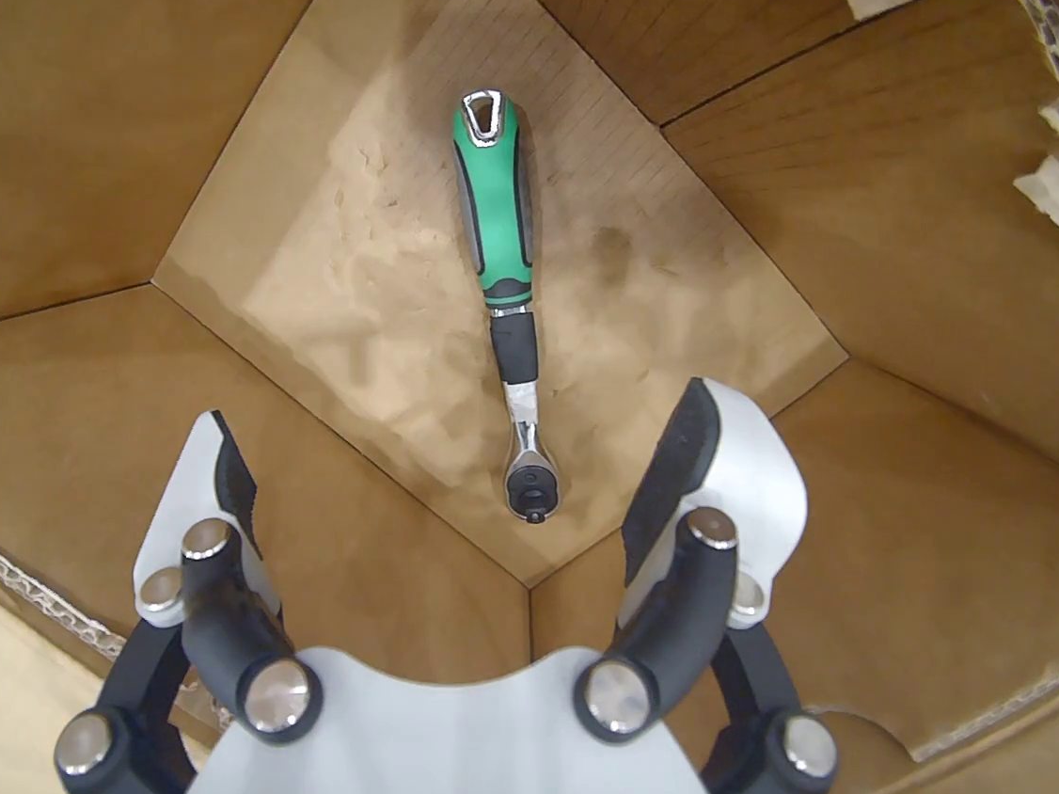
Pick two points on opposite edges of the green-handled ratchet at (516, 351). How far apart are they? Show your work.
Real size ≈ 20.1 cm
Edges: (480, 91), (541, 521)
Size in the image = √((541 − 480)² + (521 − 91)²) = 434 px
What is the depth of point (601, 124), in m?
0.189
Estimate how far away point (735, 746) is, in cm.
6.8
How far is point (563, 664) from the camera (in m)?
0.062
